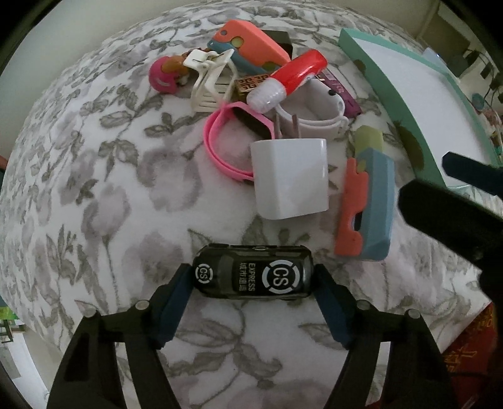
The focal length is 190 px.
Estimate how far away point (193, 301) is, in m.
0.117
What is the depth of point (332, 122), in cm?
11.2
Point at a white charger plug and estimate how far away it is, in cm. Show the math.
Position in the image: (289, 179)
Endpoints: (288, 138), (293, 217)
Apparent size = √((293 − 288)² + (217 − 138)²) = 79 px
True size ≈ 4.1 cm
Depth = focal length × true size / apparent size = 190 × 4.1 / 79 = 9.9 cm
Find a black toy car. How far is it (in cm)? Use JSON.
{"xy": [270, 278], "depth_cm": 9.3}
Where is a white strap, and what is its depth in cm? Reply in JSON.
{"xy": [314, 116], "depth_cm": 14.1}
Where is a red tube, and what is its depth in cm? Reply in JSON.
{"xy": [289, 78], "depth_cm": 10.4}
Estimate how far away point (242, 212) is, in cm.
12.8
